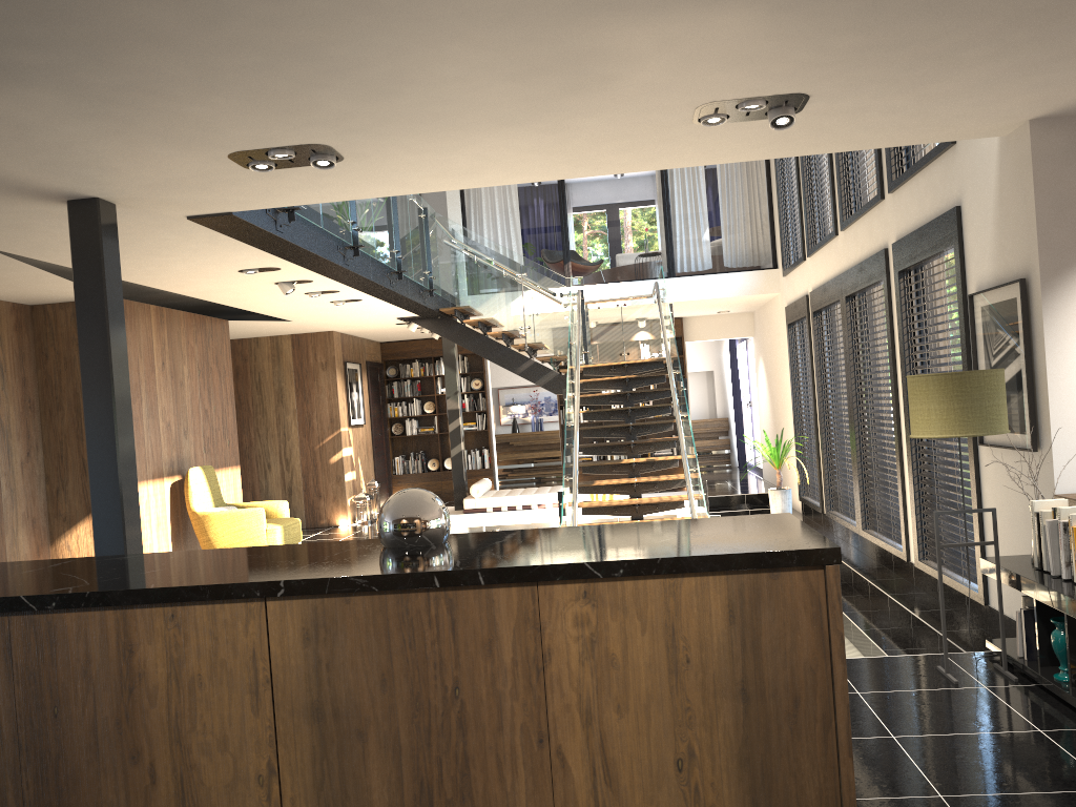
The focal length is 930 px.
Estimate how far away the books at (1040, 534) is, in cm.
437.3
